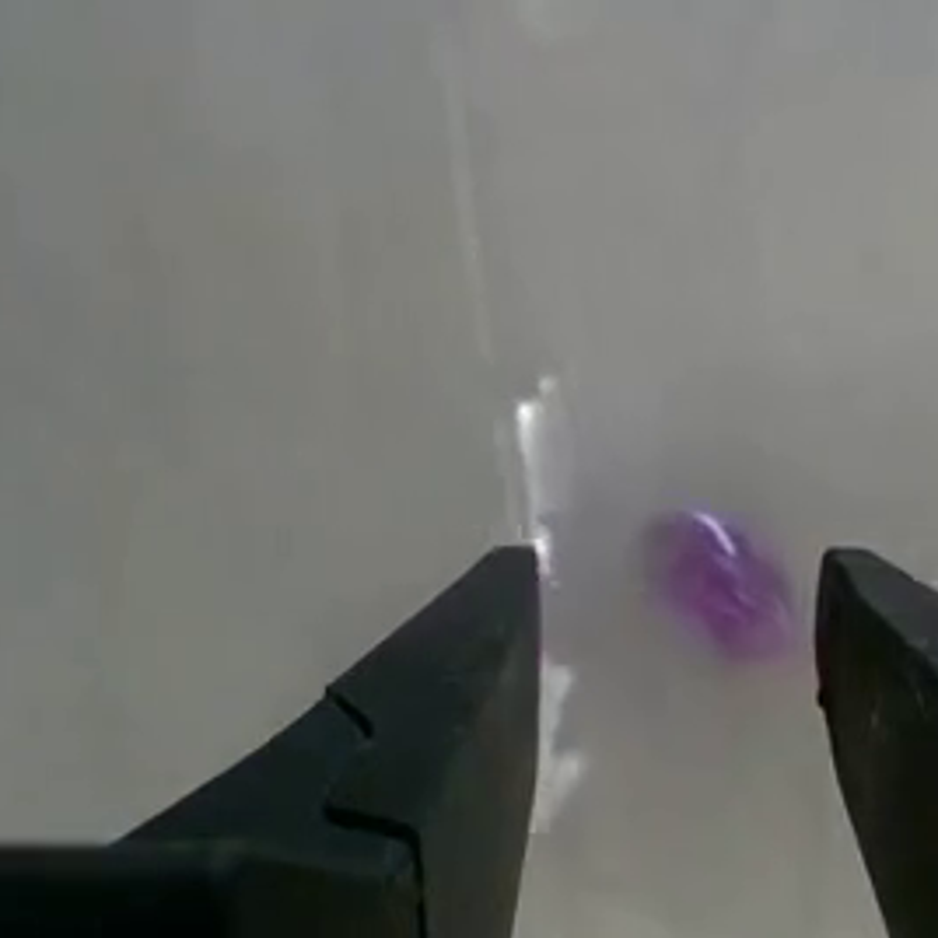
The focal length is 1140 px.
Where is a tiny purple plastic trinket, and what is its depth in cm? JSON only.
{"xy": [719, 572], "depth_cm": 15.9}
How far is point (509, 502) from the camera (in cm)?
16.0
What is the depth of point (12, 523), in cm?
16.3
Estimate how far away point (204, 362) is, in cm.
16.4
